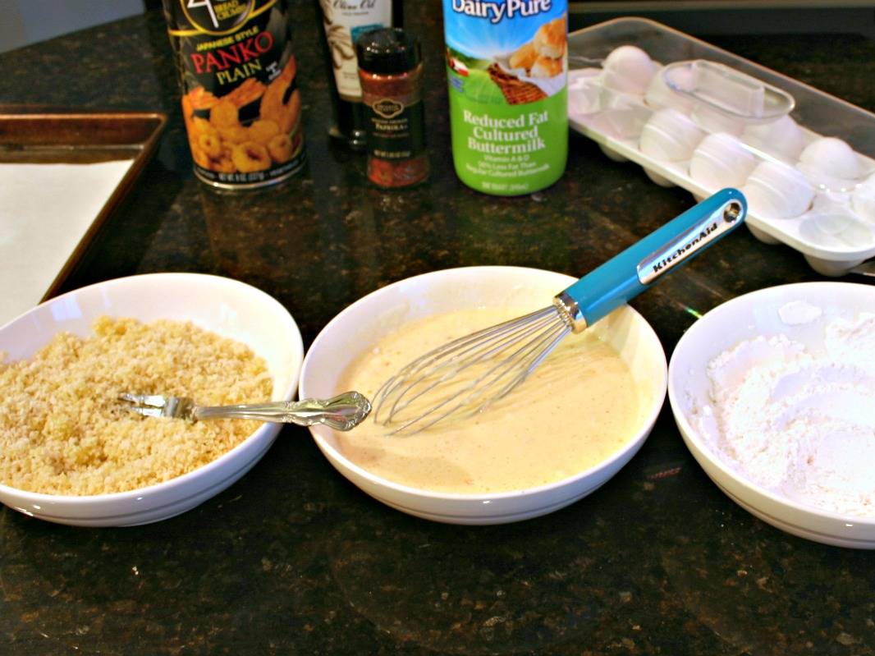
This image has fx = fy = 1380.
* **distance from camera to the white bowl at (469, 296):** 87.7 cm
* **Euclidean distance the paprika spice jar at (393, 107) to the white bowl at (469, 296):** 16.6 cm
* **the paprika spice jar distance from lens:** 96.0 cm
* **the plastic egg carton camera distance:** 97.7 cm
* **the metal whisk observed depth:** 84.0 cm
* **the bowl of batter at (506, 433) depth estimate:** 78.5 cm
